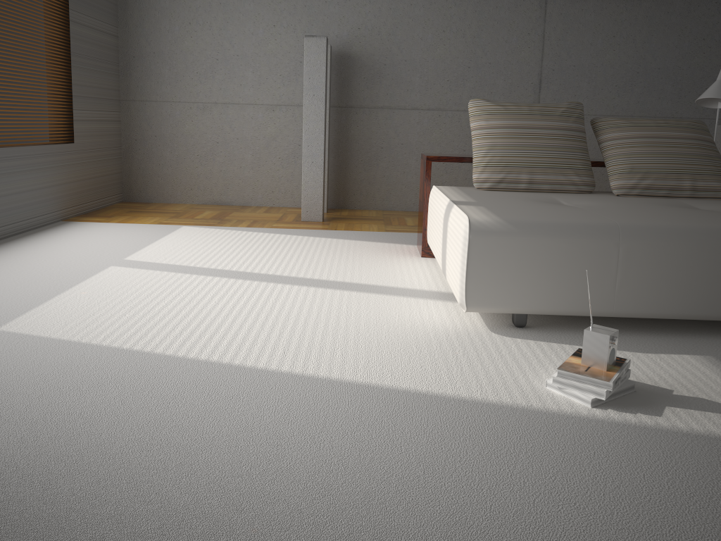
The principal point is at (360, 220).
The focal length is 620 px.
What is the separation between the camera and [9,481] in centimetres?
157

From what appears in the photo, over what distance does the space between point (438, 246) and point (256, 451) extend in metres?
2.10

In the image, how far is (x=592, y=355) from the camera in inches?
86.0

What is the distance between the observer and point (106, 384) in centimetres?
215

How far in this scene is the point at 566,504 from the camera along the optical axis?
5.07ft

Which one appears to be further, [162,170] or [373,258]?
[162,170]

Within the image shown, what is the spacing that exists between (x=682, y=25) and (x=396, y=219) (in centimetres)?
361

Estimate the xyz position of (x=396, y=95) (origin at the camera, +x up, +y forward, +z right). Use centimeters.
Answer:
(132, 658, 38)

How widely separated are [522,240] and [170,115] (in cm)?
490

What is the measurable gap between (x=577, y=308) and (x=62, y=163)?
4512mm

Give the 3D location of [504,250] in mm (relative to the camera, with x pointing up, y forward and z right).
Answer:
(-132, 2762, 639)

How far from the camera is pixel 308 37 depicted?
18.3 feet

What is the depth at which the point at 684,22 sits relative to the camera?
6433 mm

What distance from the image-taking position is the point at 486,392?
2182mm

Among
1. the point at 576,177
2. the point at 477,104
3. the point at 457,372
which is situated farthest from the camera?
the point at 477,104

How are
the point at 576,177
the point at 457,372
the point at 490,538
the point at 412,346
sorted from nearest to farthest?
the point at 490,538 → the point at 457,372 → the point at 412,346 → the point at 576,177

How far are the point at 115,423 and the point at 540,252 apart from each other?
1.84 metres

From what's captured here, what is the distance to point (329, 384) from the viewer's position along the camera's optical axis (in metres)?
2.20

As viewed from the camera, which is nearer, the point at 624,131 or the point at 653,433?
the point at 653,433

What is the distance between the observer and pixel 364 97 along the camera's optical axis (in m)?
6.59

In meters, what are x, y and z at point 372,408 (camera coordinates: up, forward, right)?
(-0.61, 2.03, 0.04)

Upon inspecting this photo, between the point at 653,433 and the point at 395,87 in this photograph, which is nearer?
the point at 653,433

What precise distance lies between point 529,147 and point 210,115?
381 centimetres
